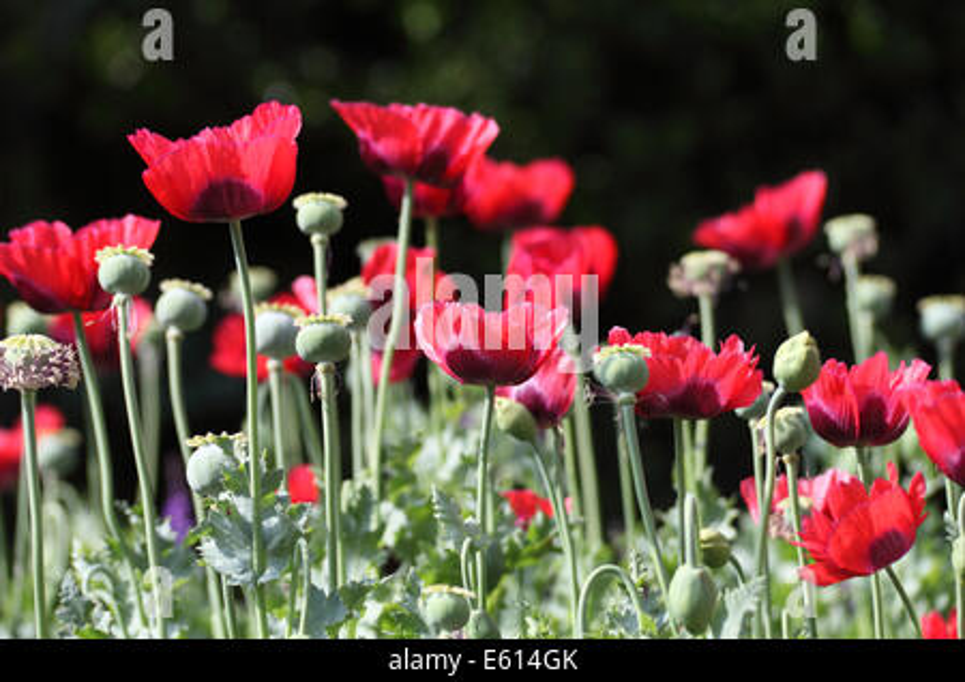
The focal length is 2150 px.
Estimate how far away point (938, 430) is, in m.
1.092
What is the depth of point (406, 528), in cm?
144.8
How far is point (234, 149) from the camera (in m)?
1.146
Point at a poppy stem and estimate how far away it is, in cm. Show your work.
Position in the image: (249, 423)
Edge pixels: (236, 221), (262, 638)
Apparent span = sqrt((262 - 236)^2 + (638 - 221)^2) = 418 px
True span: about 21.5 cm
Depth = focal length * true span / apparent span = 2150 * 21.5 / 418 = 110.6 cm
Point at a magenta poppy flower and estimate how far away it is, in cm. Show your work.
Position in the image: (224, 166)
Edge pixels: (146, 185), (297, 149)
Apparent span = sqrt((297 - 146)^2 + (185 - 149)^2) = 155 px
True span: about 8.3 cm
Depth = focal length * true span / apparent span = 2150 * 8.3 / 155 = 115.1 cm
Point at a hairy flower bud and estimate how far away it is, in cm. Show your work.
Position in the image: (796, 363)
Edge pixels: (790, 391), (807, 333)
Apparent span = sqrt((807 - 790)^2 + (391 - 333)^2) = 60 px
True span: about 3.2 cm
Depth = focal length * true span / apparent span = 2150 * 3.2 / 60 = 114.7 cm
